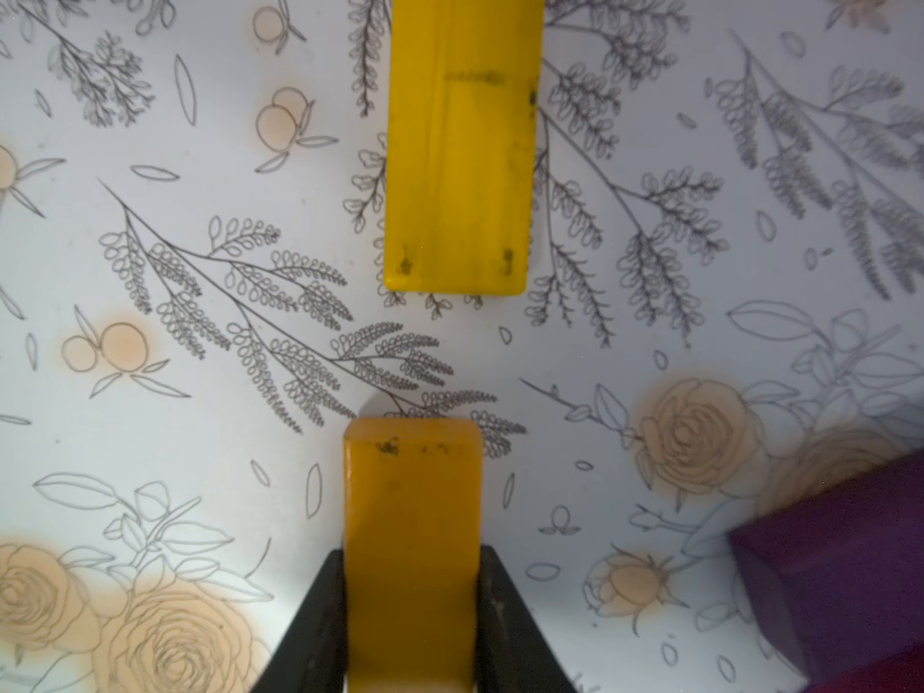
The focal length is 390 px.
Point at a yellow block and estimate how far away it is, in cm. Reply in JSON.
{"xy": [461, 150], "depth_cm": 7.7}
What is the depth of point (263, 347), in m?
0.095
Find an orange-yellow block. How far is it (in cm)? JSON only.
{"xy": [411, 527], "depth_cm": 8.2}
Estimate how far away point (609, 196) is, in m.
0.092
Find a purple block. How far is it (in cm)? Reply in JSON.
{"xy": [856, 558], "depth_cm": 8.5}
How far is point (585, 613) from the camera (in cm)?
10.1
